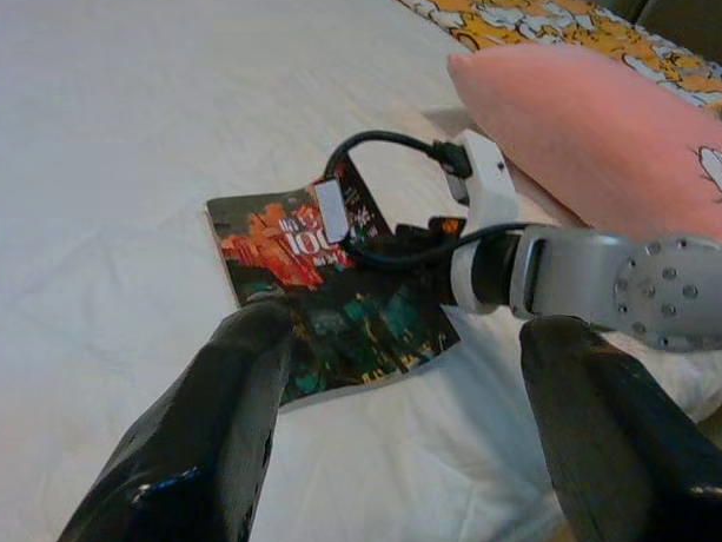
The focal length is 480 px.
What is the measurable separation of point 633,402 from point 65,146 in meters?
0.473

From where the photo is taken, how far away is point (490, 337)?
1.224ft

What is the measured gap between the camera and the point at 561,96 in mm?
520

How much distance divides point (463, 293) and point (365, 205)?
5.01 inches

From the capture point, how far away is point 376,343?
336mm

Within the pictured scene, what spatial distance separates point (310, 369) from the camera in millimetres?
311

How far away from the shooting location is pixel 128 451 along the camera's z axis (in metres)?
0.063

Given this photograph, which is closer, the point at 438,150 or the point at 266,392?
the point at 266,392

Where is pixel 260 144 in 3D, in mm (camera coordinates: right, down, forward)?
(-102, -128, 493)

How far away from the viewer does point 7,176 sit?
1.234ft

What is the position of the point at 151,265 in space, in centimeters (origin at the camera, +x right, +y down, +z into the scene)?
(-14.9, -0.3, 34.5)

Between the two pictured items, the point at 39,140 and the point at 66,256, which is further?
the point at 39,140

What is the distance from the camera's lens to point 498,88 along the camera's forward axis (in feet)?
1.868

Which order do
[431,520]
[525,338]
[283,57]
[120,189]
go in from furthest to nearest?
[283,57] > [120,189] > [431,520] > [525,338]

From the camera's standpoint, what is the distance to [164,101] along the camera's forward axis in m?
0.508

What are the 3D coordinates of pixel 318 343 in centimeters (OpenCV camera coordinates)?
(-2.9, 4.9, 32.5)

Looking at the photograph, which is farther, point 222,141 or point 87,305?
point 222,141

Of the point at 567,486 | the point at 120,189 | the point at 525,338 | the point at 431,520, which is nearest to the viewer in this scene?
the point at 567,486

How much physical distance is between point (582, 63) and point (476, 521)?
0.485 meters

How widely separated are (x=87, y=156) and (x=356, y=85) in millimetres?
362

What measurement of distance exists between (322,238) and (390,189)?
124mm

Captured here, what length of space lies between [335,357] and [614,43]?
1099 mm

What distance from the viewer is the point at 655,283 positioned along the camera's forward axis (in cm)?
23.1
